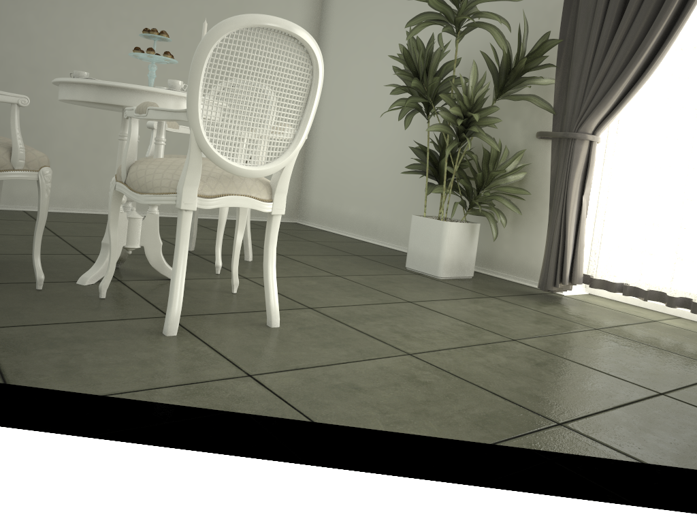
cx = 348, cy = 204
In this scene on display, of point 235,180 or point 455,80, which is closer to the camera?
point 235,180

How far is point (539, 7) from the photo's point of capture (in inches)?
153

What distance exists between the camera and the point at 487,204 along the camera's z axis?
148 inches

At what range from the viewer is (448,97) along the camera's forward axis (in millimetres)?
3504

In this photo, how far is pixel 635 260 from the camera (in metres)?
3.25

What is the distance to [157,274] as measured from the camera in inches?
112

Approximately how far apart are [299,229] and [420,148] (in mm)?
1663

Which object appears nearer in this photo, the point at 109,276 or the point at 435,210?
the point at 109,276

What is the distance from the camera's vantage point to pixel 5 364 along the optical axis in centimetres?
156

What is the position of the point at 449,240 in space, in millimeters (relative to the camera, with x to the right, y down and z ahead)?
(616, 220, 3665)

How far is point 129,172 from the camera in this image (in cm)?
215

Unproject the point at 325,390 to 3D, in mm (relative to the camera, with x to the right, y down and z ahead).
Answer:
(-64, 509, 1645)

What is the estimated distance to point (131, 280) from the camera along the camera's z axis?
2.67 metres

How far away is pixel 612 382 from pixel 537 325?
70 cm

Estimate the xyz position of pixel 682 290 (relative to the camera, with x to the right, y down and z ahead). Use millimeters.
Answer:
(1706, 438, 3072)

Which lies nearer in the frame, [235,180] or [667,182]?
[235,180]

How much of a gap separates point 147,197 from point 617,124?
2907 millimetres

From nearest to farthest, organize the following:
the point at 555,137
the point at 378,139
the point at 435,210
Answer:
the point at 555,137, the point at 435,210, the point at 378,139

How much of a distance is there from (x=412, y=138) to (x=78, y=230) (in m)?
2.51

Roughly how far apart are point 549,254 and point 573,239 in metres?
0.18

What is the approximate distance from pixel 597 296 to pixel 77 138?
3921 millimetres

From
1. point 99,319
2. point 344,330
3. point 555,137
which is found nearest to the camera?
point 99,319

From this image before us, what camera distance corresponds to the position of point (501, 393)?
5.87 feet
